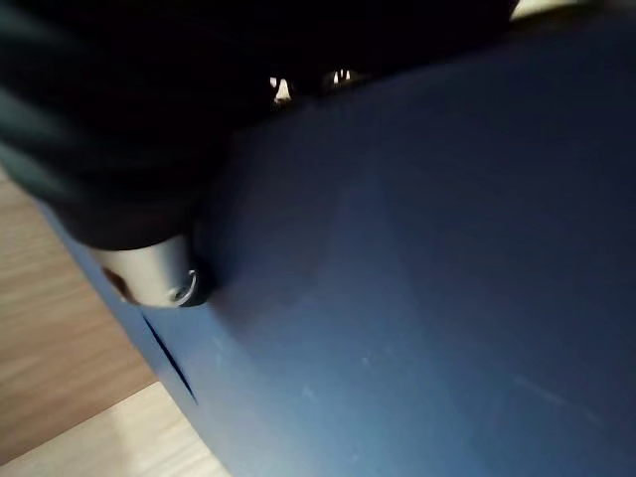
<question>Range to the point at 294,413 in centimeters? Round it.</question>
<answer>11 cm</answer>
<question>which one closer to camera, the point at 285,270 or the point at 161,337?</question>
<answer>The point at 285,270</answer>
<question>Is the point at 366,290 in excess of 3 cm from the lens?</question>
<answer>Yes</answer>
<question>Relative to the camera, is the point at 158,302 farther off than the point at 356,359?</question>
<answer>Yes</answer>
<question>Give the depth of the point at 517,47 relative to the camera. [centimeters] Round it.</question>
<answer>3 cm</answer>
<question>Let me check the distance from the point at 356,359 to the point at 517,47. [centimeters] Round it.</question>
<answer>6 cm</answer>
